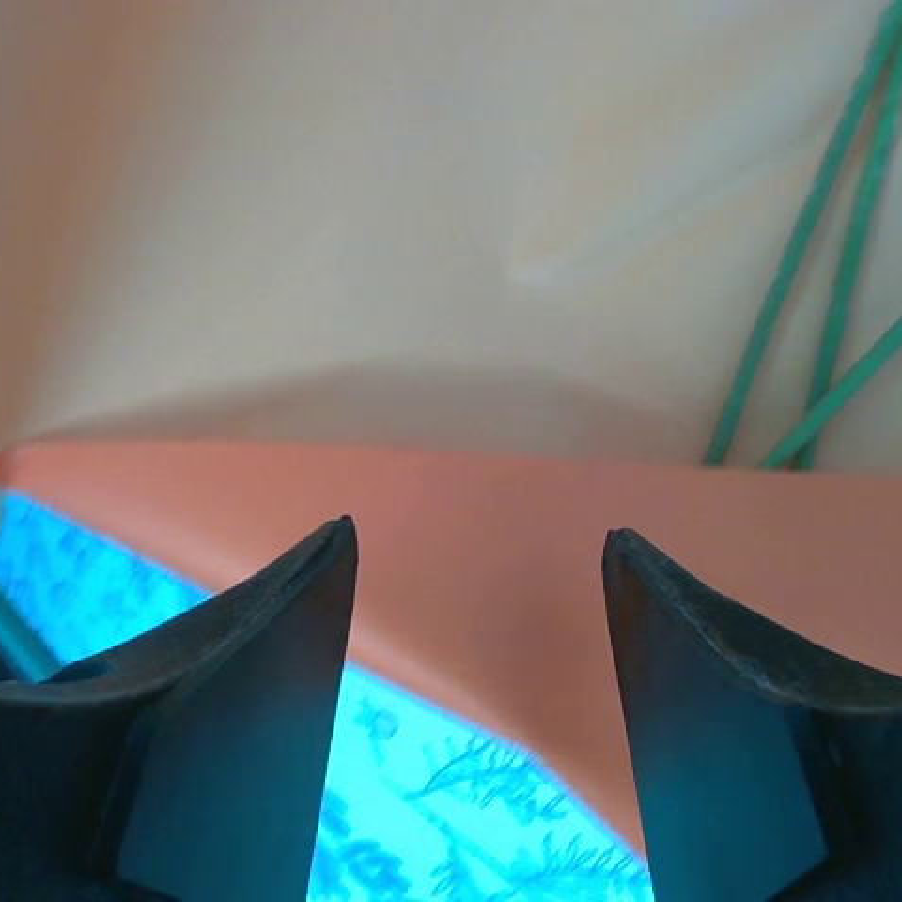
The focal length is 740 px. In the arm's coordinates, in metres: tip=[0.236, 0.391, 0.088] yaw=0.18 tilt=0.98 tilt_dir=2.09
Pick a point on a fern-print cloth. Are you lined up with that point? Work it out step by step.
Fern-print cloth: pixel (438, 808)
Where the gripper would land, going straight down: (595, 522)
Gap right in the picture ≈ -0.053 m
Gap up in the picture ≈ -0.095 m
Picture right, in the arm's axes = (cos(yaw), sin(yaw)) = (cos(0.18), sin(0.18)) = (0.984, 0.179)
Picture up, in the arm's axes = (-sin(yaw), cos(yaw)) = (-0.179, 0.984)
Move = gap right × picture right + gap up × picture up = -0.053 × (0.984, 0.179) + (-0.095) × (-0.179, 0.984) = (-0.035, -0.103) m
Target = tip + move = (0.236, 0.391) + (-0.035, -0.103) = (0.201, 0.288) m
Distance to move = √((-0.035)² + (-0.103)²) = 0.109 m
Lined up (within 0.02 m)? 0.109 ≥ 0.02, so no
